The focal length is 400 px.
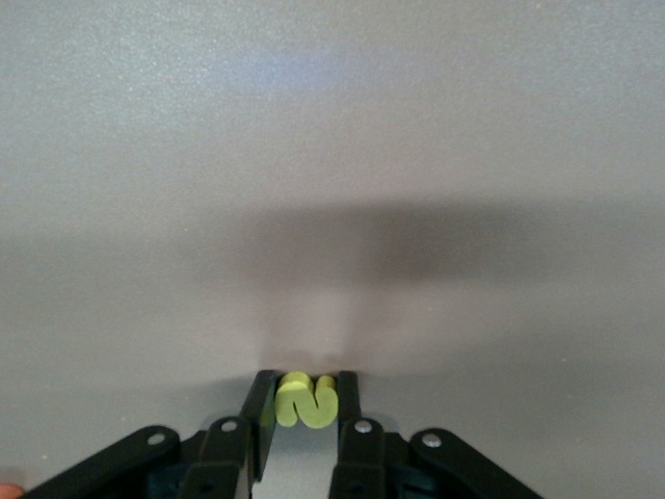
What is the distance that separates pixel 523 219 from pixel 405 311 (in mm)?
53

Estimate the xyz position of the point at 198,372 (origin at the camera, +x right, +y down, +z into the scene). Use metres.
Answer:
(-0.053, 0.048, 0.157)

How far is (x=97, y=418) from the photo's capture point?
0.532 feet

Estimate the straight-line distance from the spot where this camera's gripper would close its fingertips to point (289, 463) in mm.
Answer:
30

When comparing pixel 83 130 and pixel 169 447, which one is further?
pixel 83 130

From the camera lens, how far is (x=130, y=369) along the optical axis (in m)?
0.16

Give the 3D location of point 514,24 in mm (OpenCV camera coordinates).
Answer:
(58, -73, 128)

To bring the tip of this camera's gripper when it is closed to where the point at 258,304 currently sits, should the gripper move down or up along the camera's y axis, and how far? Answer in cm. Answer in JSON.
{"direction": "up", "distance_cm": 4.0}

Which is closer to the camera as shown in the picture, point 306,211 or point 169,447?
point 169,447

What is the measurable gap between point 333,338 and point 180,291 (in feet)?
0.20

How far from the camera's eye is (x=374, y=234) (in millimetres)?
144

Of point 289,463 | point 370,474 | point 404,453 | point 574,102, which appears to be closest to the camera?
point 370,474

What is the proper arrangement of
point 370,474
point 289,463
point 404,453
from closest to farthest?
point 370,474 < point 404,453 < point 289,463

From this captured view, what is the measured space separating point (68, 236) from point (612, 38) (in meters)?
0.20

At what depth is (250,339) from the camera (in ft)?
0.50

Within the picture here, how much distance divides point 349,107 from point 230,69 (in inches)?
1.62

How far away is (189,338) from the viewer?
0.504 ft

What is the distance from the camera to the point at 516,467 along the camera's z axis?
16.7cm

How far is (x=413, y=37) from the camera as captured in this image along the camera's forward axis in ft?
0.42

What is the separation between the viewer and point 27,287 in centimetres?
14.9

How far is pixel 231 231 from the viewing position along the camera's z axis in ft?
0.47

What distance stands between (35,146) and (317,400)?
0.13 meters

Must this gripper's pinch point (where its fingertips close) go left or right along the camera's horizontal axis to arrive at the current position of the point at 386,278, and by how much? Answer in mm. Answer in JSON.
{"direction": "right", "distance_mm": 29}

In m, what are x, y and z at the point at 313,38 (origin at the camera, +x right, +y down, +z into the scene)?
(-0.007, -0.069, 0.129)

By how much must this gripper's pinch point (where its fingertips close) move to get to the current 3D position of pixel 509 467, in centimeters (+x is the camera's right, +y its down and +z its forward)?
(8.4, 3.1, 0.3)

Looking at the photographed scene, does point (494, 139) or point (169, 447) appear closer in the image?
point (169, 447)

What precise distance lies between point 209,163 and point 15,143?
0.220ft
